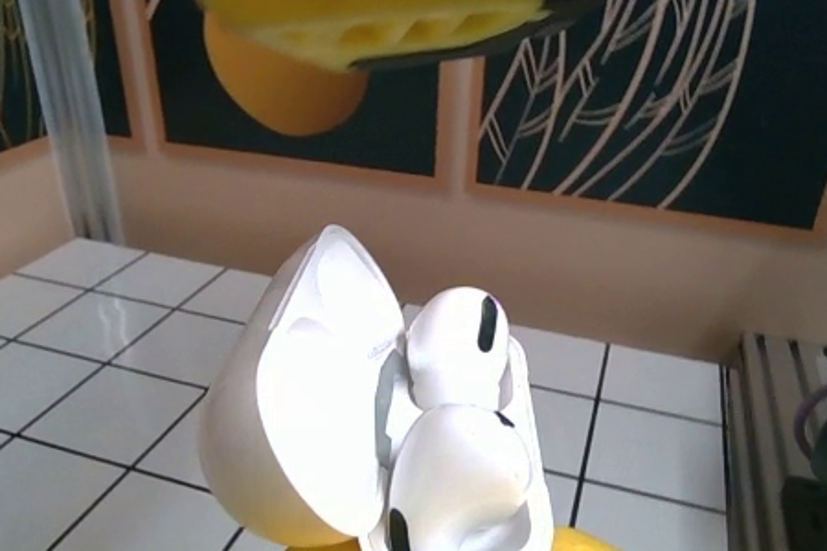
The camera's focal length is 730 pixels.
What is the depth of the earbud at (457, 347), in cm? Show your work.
Real size ≈ 1.4 cm
Edges: (406, 346), (507, 349)
Size in the image = √((507 − 406)² + (349 − 346)²) = 101 px
Distance from the camera = focal length × real size ÷ size in the image = 730 × 1.4 ÷ 101 = 10.1 cm
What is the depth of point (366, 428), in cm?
8.5
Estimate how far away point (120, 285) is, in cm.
73.0
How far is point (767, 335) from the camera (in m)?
0.698
